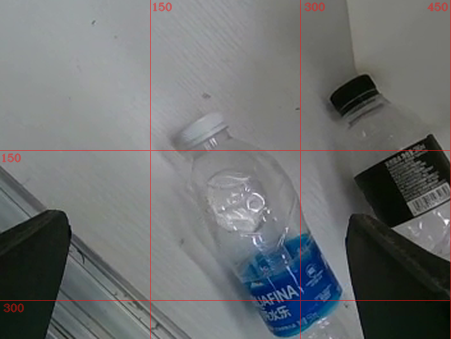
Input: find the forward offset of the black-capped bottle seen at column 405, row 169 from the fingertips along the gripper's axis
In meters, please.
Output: Approximately 0.118 metres.
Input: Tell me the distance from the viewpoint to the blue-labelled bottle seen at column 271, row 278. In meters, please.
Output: Approximately 0.313 metres.
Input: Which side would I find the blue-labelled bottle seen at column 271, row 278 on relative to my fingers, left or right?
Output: Right.
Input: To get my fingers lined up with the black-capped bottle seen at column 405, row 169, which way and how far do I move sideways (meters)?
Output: Right: 0.120 metres.
